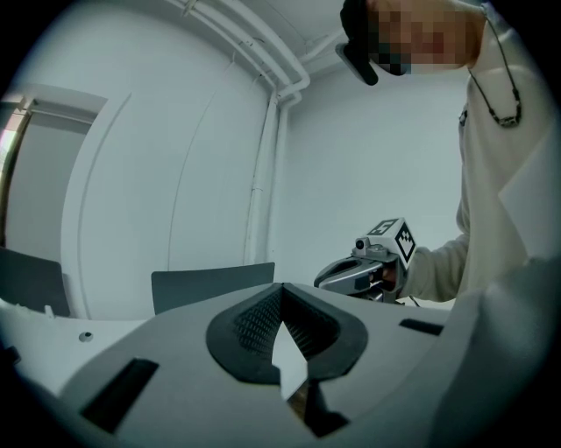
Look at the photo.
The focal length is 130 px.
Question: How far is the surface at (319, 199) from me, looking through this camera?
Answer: 101.5 centimeters

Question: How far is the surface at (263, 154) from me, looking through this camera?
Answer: 106.1 centimeters

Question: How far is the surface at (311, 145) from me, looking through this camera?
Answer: 112.8 centimeters

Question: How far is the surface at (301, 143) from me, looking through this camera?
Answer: 119.2 centimeters

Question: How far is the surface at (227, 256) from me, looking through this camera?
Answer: 85.1 centimeters

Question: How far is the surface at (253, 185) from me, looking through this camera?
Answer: 103.0 centimeters

